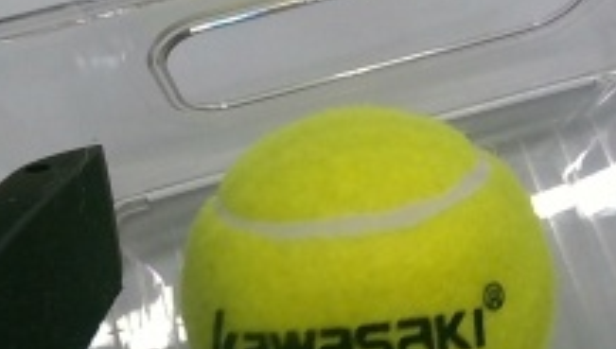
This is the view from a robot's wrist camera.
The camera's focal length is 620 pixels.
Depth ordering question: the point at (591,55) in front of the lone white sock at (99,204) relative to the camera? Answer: lone white sock not visible
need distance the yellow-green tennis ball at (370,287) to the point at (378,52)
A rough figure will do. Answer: around 4 inches
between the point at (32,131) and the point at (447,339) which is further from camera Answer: the point at (32,131)
